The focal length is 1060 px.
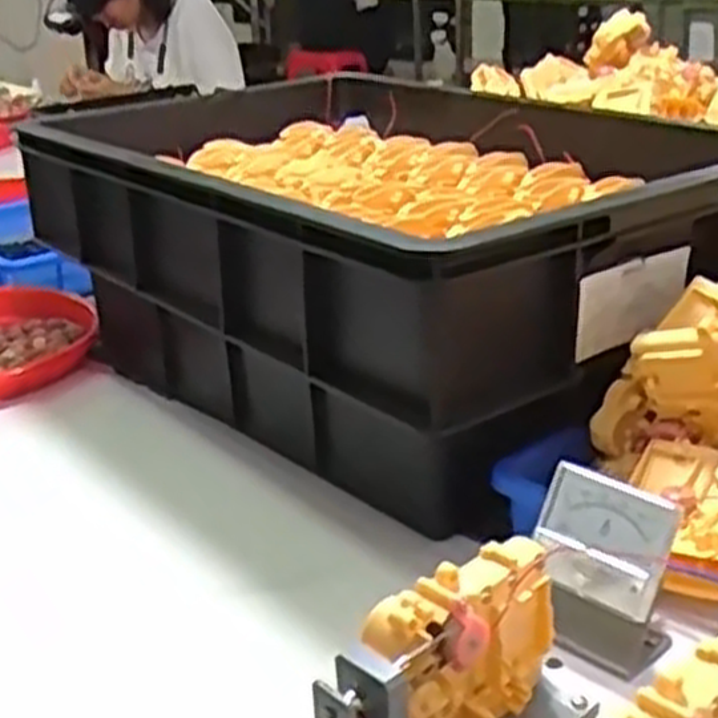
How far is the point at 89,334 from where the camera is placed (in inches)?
41.51

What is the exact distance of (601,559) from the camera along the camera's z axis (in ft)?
1.60

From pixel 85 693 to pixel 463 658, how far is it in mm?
836

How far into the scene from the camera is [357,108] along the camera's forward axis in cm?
123.1

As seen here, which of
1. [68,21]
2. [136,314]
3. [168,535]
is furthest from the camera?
[68,21]

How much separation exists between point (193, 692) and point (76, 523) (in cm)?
22.7

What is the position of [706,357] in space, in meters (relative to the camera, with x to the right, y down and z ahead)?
(0.199, -0.001, 0.608)

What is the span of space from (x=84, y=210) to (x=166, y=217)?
0.398 ft

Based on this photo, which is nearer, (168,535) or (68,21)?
(168,535)

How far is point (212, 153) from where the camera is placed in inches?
42.29

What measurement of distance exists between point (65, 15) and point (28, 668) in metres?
1.77

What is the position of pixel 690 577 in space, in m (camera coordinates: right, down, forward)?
(0.163, 0.107, 0.519)

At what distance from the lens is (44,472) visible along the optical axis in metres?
1.03

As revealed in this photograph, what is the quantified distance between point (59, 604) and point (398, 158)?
1.894ft

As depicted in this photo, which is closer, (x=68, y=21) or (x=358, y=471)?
(x=358, y=471)

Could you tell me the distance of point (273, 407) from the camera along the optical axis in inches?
32.13

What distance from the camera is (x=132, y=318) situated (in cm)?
96.9

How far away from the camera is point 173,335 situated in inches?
37.24

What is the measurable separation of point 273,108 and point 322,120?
56mm

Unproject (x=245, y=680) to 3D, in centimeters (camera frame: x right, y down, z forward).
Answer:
(-12.0, 33.9, 111.0)

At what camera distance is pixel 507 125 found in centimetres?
103.0

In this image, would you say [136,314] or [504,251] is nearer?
[504,251]

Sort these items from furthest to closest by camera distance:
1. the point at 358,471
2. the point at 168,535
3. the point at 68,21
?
the point at 68,21 > the point at 168,535 > the point at 358,471
